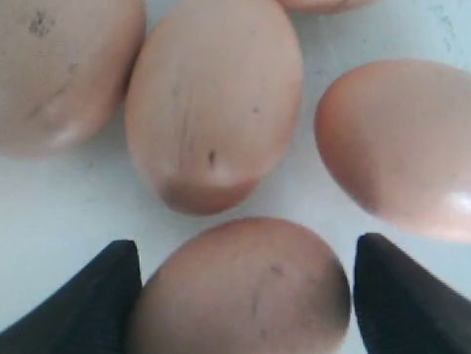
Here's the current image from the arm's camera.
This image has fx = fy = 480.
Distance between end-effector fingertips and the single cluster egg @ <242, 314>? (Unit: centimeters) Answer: 2.7 cm
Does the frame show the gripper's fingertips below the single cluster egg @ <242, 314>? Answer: no
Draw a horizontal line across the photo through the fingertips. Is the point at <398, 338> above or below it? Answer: below
